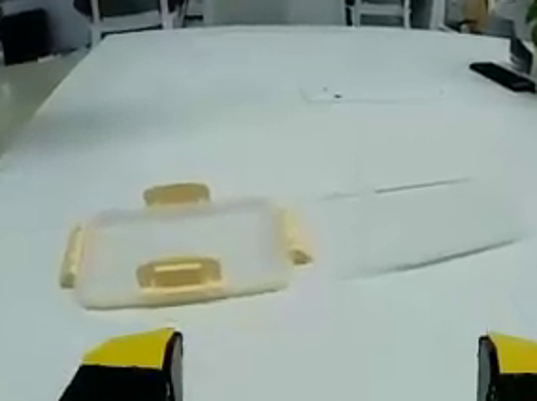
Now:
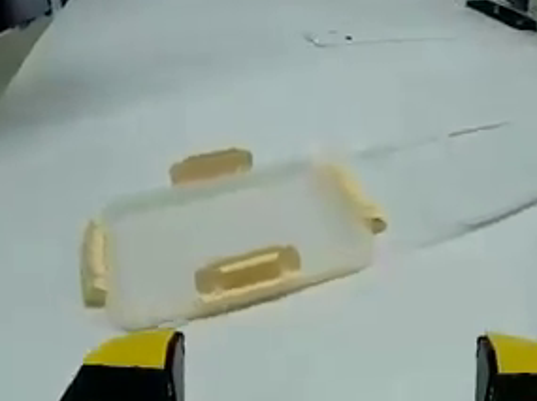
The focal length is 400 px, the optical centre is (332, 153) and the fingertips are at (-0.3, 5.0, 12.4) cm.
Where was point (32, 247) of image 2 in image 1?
[31, 239]
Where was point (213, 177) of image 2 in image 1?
[180, 204]
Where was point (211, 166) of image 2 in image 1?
[176, 195]
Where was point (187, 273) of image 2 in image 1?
[140, 273]
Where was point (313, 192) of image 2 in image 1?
[260, 225]
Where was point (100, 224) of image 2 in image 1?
[84, 229]
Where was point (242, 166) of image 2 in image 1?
[202, 198]
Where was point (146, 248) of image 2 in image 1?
[114, 251]
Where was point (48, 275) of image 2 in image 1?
[38, 261]
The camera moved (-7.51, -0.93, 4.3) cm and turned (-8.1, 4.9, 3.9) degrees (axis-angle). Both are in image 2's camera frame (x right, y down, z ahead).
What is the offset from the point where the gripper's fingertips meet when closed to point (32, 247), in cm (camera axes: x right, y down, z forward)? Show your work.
Match in image 1: (31, 239)
Lens distortion: too large to triangulate
Depth by eye ≈ 22.5 cm
Right of the camera ≈ -21.9 cm
Down from the camera ≈ 6.9 cm
Offset = (right, down, depth) - fingertips = (-21.9, 6.9, 22.5) - (-0.3, 5.0, 12.4) = (-21.6, 1.9, 10.1) cm
Between the fingers? no
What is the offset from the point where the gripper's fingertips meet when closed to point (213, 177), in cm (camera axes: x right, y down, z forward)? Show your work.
Match in image 1: (180, 204)
Lens distortion: too large to triangulate
Depth by eye ≈ 28.0 cm
Right of the camera ≈ -8.6 cm
Down from the camera ≈ 1.8 cm
Offset = (right, down, depth) - fingertips = (-8.6, 1.8, 28.0) - (-0.3, 5.0, 12.4) = (-8.3, -3.2, 15.6) cm
Between the fingers? no
